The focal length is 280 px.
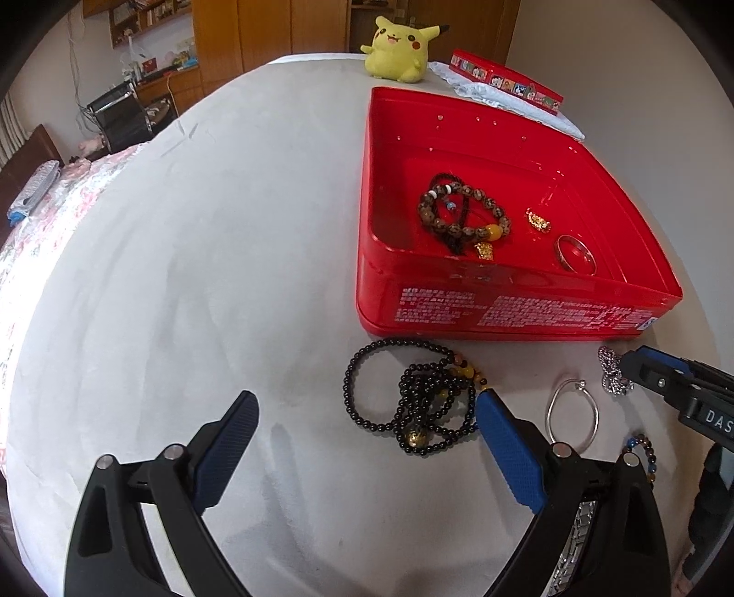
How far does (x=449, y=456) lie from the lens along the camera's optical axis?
124 mm

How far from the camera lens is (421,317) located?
0.441 feet

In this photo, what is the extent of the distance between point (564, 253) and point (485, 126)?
158mm

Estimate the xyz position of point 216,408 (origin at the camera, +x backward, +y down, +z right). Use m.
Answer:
(-0.127, 0.050, -0.079)

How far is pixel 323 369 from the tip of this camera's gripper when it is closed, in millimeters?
26

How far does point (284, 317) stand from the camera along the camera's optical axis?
0.512ft

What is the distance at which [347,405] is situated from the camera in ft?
0.435

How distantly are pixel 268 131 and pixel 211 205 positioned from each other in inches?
5.73

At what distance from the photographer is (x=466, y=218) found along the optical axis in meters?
0.208

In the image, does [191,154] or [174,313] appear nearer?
[174,313]

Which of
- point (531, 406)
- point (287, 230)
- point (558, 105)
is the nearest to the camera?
point (531, 406)

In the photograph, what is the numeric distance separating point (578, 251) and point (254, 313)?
27.8 cm

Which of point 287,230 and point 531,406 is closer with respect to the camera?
point 531,406

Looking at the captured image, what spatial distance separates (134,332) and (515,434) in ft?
0.713

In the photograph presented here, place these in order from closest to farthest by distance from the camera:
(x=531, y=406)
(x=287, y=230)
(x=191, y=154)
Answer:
1. (x=531, y=406)
2. (x=287, y=230)
3. (x=191, y=154)

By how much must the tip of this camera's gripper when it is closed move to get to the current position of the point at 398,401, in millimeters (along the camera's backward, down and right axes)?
(-7, 10, 16)

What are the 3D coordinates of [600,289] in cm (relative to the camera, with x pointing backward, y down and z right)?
(-10.7, -1.2, 11.9)

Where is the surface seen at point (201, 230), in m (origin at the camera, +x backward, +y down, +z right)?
(-0.188, -0.065, -0.131)

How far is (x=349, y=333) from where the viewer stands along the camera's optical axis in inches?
6.07

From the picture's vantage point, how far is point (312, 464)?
4.65 inches

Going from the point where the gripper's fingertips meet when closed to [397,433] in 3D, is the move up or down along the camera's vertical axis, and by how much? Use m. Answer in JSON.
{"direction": "down", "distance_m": 0.023}

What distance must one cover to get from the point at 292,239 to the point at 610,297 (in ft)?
0.670

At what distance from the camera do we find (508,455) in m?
0.077

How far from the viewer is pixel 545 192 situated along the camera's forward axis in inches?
10.08

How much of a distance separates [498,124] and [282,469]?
0.350 metres

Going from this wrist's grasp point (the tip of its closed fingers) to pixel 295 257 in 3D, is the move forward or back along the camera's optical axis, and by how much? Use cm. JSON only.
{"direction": "forward", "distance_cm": 4.8}

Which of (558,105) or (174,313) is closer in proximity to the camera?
(174,313)
